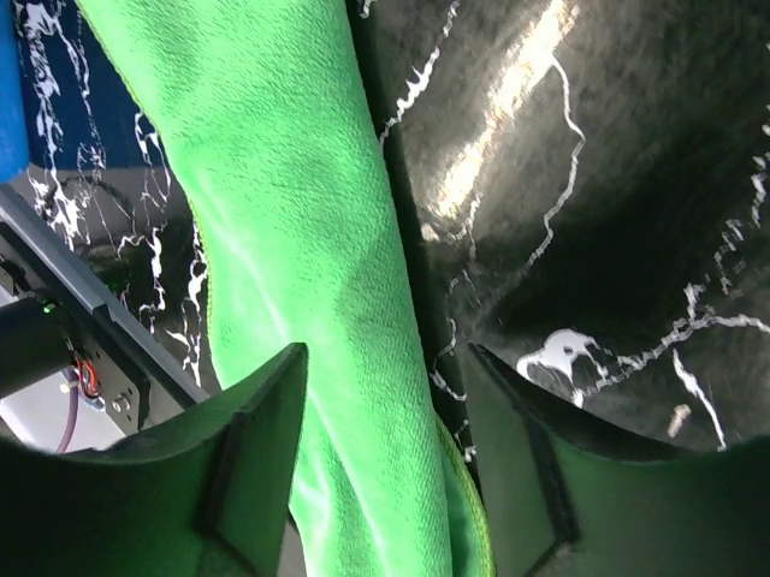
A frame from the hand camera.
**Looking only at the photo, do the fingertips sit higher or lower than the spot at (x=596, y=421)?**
Higher.

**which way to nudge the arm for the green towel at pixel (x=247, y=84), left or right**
Left.

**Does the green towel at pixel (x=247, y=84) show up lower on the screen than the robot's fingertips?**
No.

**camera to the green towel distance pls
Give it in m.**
Approx. 0.147 m.

